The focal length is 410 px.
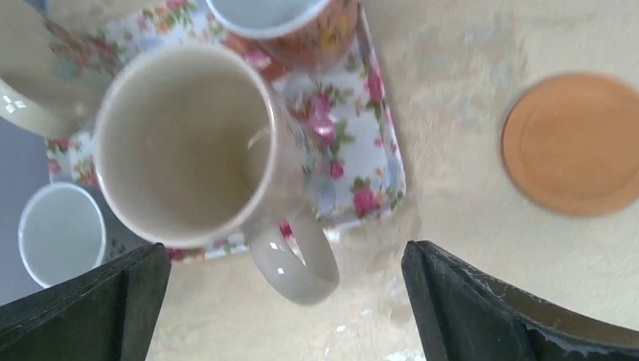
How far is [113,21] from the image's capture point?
36.8 centimetres

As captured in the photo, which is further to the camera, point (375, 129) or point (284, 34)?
point (375, 129)

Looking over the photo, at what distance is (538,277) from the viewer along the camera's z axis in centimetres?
26.6

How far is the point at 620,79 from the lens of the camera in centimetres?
26.3

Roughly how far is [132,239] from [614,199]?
1.004ft

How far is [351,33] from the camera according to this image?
0.254 m

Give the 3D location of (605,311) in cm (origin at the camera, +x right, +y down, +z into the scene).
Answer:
(17.6, 8.1, 25.5)

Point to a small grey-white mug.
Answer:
(61, 234)

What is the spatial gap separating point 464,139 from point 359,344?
0.161m

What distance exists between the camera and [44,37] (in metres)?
0.267

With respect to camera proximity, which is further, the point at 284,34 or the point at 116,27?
the point at 116,27

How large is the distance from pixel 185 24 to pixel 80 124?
5.02 inches

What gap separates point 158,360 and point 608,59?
394mm

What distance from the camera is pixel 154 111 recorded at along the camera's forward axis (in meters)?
0.202

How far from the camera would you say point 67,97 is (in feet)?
0.943

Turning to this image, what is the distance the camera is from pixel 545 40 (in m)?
0.276

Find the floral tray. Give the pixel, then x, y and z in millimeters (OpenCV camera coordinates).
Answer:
[365, 157], at (33, -16, 298)

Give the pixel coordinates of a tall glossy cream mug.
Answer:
[180,145]

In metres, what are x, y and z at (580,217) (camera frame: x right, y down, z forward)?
(0.164, 0.024, 0.262)
